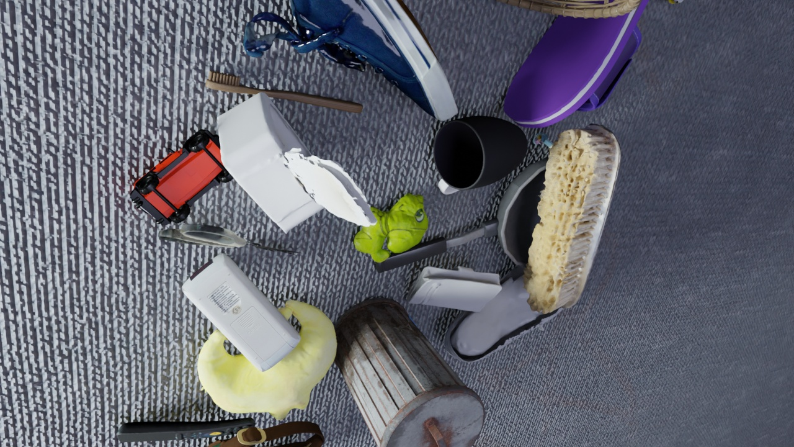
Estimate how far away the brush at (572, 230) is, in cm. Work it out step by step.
Edges: (590, 125), (552, 312)
True size across the view ≈ 25.3 cm
Apparent size = sqrt((590 - 552)^2 + (312 - 125)^2) = 191 px
Focal length ≈ 570 px
Depth = focal length * true size / apparent size = 570 * 25.3 / 191 = 75.5 cm
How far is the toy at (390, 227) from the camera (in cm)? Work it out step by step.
Edges: (353, 243), (426, 215)
True size across the view ≈ 9.7 cm
Apparent size = sqrt((426 - 353)^2 + (243 - 215)^2) = 78 px
Depth = focal length * true size / apparent size = 570 * 9.7 / 78 = 70.9 cm
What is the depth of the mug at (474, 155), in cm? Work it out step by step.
Edges: (433, 151), (527, 151)
True size across the view ≈ 11.6 cm
Apparent size = 527 - 433 = 94 px
Depth = focal length * true size / apparent size = 570 * 11.6 / 94 = 70.3 cm
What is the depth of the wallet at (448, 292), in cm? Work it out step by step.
Edges: (414, 281), (498, 292)
True size across the view ≈ 11.7 cm
Apparent size = sqrt((498 - 414)^2 + (292 - 281)^2) = 85 px
Depth = focal length * true size / apparent size = 570 * 11.7 / 85 = 78.5 cm
